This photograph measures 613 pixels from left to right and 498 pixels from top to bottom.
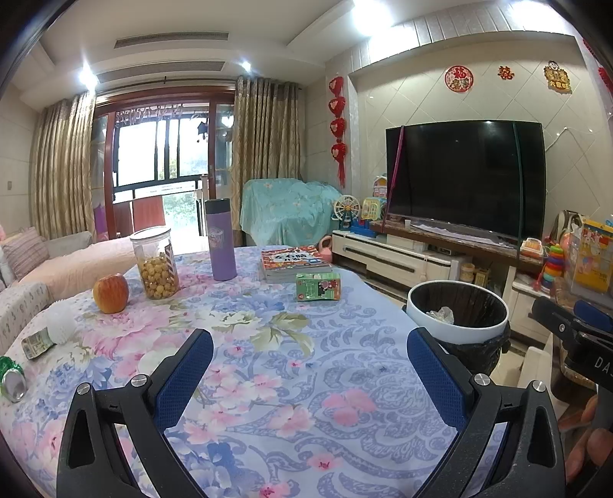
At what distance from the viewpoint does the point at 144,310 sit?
0.38m

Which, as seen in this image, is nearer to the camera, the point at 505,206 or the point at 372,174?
the point at 505,206

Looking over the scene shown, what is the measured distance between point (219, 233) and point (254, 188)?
6.462 feet

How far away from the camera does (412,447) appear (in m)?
0.15

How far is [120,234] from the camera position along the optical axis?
2657 millimetres

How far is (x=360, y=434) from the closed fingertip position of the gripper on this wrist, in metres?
0.14

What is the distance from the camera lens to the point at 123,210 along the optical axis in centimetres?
264.3

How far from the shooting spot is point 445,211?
1300 mm

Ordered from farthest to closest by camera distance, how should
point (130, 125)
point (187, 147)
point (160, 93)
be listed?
1. point (187, 147)
2. point (130, 125)
3. point (160, 93)

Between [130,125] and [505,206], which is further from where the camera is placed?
[130,125]

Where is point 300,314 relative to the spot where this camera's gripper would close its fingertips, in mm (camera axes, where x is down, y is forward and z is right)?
(50, 257, -16)

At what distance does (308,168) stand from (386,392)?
2827 mm

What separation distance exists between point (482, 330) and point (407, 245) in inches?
50.83

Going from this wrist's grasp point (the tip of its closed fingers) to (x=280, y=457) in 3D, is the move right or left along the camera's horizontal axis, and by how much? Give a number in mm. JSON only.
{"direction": "left", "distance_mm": 26}

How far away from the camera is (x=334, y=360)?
0.912 ft

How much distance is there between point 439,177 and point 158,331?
158.5cm

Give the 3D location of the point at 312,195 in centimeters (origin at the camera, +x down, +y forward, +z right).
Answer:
(-62.6, 213.2, 1.7)

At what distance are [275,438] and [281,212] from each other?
6.285 feet

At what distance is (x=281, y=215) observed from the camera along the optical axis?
1.95m

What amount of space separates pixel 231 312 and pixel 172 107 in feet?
10.62

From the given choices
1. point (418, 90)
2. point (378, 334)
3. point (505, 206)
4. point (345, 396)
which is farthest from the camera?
point (418, 90)

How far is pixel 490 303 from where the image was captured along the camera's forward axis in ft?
1.11

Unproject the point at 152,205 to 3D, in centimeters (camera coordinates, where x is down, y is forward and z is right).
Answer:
(-88.2, 295.1, -241.4)

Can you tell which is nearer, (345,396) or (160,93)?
(345,396)

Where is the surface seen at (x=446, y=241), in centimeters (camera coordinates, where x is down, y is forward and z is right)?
(-12.3, 118.6, 77.9)

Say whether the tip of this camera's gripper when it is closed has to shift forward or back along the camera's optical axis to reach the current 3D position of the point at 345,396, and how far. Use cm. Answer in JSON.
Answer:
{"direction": "forward", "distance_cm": 9.1}

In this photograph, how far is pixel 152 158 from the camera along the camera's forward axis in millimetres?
2800
